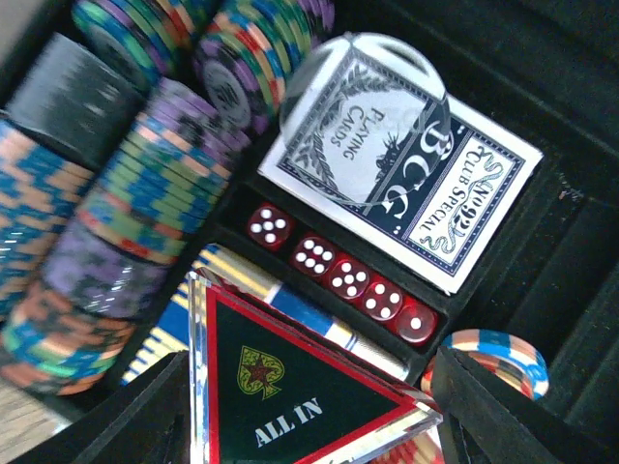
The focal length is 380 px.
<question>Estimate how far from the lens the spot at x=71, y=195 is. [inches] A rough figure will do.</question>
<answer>Approximately 5 inches</answer>
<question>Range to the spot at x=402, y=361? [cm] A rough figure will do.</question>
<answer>Approximately 15 centimeters</answer>
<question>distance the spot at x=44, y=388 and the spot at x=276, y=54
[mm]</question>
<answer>Approximately 143 millimeters</answer>
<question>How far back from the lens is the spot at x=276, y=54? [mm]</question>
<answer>Approximately 134 millimeters</answer>
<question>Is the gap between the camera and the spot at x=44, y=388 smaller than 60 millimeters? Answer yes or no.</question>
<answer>No</answer>
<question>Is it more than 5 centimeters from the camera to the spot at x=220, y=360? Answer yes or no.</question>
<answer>Yes</answer>
